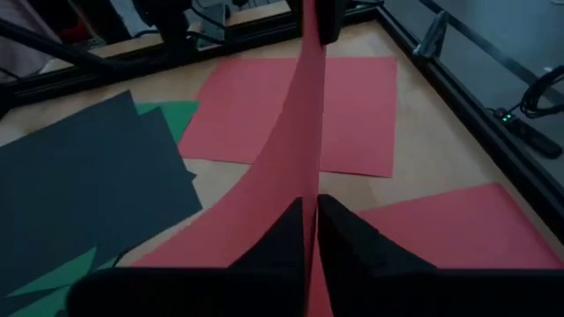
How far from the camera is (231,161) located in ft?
1.179

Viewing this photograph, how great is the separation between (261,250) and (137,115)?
0.465m

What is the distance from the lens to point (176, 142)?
401mm

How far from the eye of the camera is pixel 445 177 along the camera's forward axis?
0.292 meters

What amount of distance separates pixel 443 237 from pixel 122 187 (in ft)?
1.200

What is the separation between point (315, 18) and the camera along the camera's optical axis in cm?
10.8

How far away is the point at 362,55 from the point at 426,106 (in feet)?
0.489

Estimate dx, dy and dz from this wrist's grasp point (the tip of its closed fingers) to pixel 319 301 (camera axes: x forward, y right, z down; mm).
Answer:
(130, 21, 101)

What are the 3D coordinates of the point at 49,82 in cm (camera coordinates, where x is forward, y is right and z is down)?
(56.1, -46.0, -15.4)

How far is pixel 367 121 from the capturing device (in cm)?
36.4

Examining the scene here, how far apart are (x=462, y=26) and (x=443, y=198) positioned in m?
2.088

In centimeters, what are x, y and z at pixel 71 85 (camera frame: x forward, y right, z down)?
(53.8, -39.9, -14.1)

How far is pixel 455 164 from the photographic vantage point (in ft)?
0.984

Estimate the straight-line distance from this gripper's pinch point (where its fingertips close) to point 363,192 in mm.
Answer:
204

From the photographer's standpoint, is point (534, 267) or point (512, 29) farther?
point (512, 29)

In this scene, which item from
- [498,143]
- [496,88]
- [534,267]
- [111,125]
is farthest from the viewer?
[496,88]

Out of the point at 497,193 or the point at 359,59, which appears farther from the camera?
the point at 359,59

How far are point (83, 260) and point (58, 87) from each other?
40.0cm

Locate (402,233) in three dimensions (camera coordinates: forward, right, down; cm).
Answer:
(26.3, 11.1, 6.8)

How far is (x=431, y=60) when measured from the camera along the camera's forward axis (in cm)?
39.1

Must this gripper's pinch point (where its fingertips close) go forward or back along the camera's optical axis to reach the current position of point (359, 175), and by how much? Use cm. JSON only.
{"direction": "forward", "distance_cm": 20.4}

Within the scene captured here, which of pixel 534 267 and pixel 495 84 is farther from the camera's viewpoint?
pixel 495 84

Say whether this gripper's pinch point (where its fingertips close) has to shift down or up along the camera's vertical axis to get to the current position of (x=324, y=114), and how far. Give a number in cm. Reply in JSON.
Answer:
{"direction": "up", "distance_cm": 7.9}

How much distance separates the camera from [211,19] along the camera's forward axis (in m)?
0.534

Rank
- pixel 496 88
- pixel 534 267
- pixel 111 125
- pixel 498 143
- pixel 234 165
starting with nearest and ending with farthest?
pixel 534 267
pixel 498 143
pixel 234 165
pixel 111 125
pixel 496 88

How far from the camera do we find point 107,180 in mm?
376

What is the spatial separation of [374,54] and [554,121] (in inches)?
53.76
